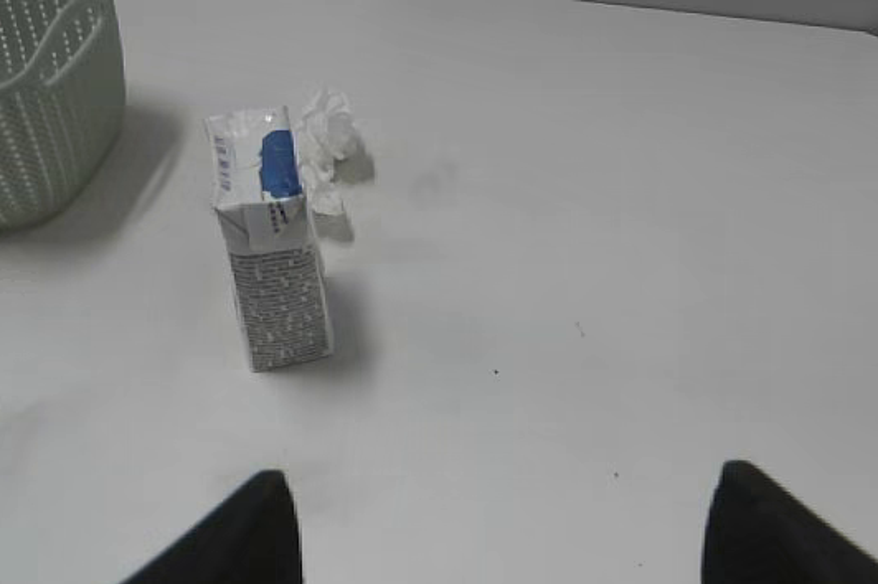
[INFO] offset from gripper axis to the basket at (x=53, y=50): left: 0.211 m, up: 0.049 m
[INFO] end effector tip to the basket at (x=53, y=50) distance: 0.390 m
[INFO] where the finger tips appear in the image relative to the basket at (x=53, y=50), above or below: below
